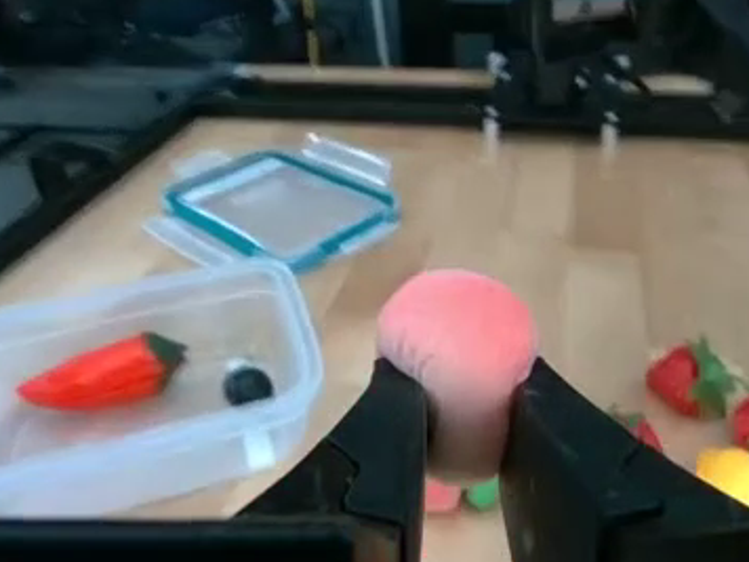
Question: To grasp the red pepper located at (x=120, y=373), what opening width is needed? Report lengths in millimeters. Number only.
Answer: 30

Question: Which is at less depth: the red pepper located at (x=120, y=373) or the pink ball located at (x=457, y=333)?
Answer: pink ball

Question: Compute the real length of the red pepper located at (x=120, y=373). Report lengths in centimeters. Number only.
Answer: 7.9

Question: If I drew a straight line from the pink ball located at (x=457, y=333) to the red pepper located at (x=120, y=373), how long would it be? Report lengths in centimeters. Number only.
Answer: 29.2

